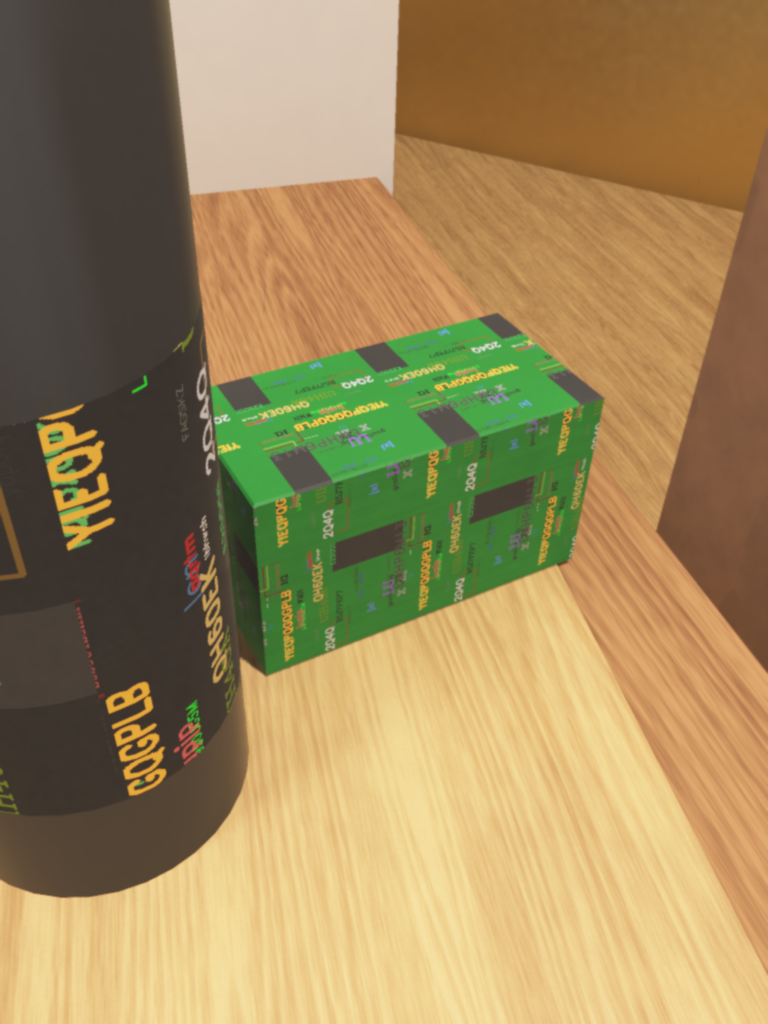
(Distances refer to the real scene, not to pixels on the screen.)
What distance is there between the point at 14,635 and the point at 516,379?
0.193m

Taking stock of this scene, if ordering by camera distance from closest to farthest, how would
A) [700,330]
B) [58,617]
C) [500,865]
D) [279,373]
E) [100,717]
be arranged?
1. [58,617]
2. [100,717]
3. [500,865]
4. [279,373]
5. [700,330]

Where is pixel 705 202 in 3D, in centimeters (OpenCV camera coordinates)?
(80.9, -77.9, 245.1)

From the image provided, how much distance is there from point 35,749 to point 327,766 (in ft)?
0.335

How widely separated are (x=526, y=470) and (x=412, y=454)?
5.0 cm

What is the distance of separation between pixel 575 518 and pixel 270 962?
0.607 feet

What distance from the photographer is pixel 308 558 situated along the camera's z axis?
301 millimetres

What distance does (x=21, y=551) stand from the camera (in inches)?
7.28

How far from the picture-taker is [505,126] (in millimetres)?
2605

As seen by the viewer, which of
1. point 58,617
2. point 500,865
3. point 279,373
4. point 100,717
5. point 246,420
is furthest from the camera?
point 279,373

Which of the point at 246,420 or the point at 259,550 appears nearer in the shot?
the point at 259,550

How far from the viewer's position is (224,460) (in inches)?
11.54

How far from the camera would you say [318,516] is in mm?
293

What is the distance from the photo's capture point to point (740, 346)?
0.836m

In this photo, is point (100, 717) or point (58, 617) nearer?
point (58, 617)

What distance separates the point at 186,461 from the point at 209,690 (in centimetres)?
7.1

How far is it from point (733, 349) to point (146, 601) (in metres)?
0.746

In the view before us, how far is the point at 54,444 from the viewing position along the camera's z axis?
0.174 m

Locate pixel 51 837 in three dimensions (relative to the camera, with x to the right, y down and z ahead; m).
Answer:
(-0.084, 0.082, 0.246)

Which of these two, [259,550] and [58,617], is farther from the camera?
[259,550]

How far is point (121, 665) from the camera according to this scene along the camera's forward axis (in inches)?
8.47

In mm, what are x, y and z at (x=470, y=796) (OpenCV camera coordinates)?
(26, 85, 293)

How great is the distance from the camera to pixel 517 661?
1.095ft
